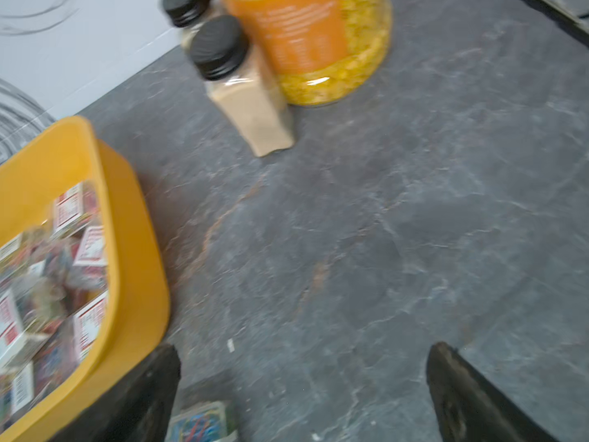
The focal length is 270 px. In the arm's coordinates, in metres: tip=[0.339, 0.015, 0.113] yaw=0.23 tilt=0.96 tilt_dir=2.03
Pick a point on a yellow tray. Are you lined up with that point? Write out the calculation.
Yellow tray: pixel (67, 157)
Spot straight below the gripper: (351, 352)
Gap right in the picture ≈ -0.286 m
Gap up in the picture ≈ 0.171 m
Picture right, in the arm's axes = (cos(yaw), sin(yaw)) = (cos(0.23), sin(0.23)) = (0.974, 0.228)
Picture up, in the arm's axes = (-sin(yaw), cos(yaw)) = (-0.228, 0.974)
Move = gap right × picture right + gap up × picture up = -0.286 × (0.974, 0.228) + 0.171 × (-0.228, 0.974) = (-0.318, 0.101) m
Target = tip + move = (0.339, 0.015) + (-0.318, 0.101) = (0.021, 0.116) m
Distance to move = √((-0.318)² + 0.101²) = 0.334 m
Lined up (within 0.02 m)? 0.334 ≥ 0.02, so no
